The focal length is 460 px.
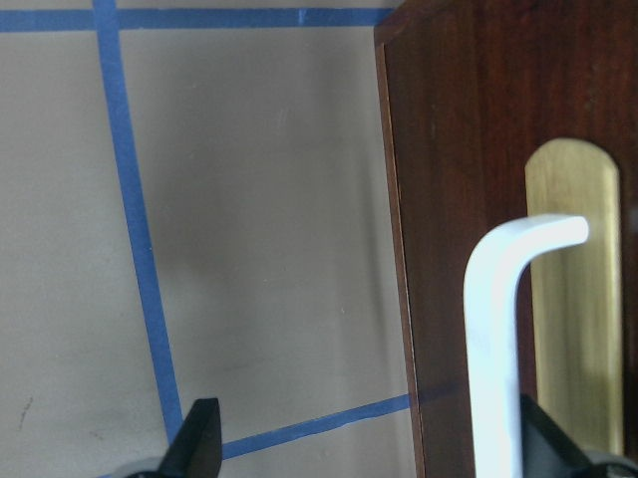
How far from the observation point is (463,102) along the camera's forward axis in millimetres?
198

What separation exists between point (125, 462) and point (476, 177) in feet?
0.777

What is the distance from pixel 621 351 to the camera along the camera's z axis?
0.446ft

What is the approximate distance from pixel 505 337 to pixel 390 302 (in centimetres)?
15.8

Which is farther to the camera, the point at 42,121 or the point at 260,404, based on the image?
the point at 260,404

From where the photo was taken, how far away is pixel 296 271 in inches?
10.68

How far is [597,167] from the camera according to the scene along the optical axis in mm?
136

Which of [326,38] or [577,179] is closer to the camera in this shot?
[577,179]

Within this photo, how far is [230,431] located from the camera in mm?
271

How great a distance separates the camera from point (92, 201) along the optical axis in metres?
0.234

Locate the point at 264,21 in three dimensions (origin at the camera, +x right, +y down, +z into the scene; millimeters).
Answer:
(-31, -119, 249)

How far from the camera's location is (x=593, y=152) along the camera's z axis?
138 millimetres

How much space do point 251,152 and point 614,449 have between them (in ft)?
0.675

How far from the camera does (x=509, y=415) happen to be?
133 millimetres

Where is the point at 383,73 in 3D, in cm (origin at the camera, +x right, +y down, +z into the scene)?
(3.5, -9.6, 26.4)

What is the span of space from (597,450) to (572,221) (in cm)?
7.2

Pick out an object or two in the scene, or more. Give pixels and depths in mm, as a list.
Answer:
- drawer (449,198): 222 mm
- white handle (493,339): 135 mm
- brass-coloured plate (574,298): 145 mm
